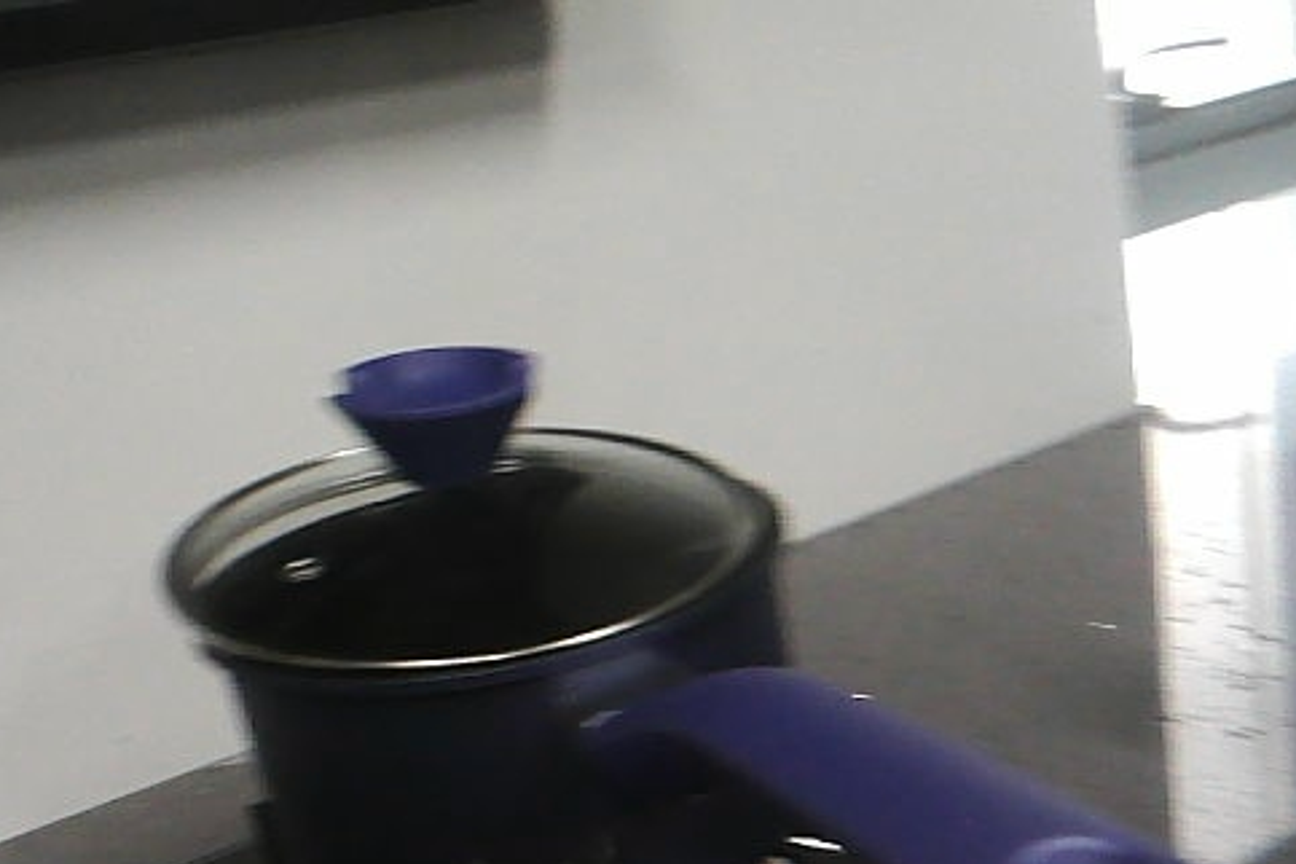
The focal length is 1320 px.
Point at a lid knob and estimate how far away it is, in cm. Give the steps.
Pixel: (438, 409)
Endpoints: (350, 417), (513, 417)
Size in pixels = 513 - 350 = 163 px
True size: about 4.1 cm
Distance = focal length * true size / size in pixels = 1320 * 4.1 / 163 = 33.2 cm
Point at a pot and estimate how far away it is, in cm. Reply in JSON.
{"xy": [497, 645], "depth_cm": 29.8}
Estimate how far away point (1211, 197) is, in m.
1.451
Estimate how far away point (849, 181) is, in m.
0.726
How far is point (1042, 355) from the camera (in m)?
0.828
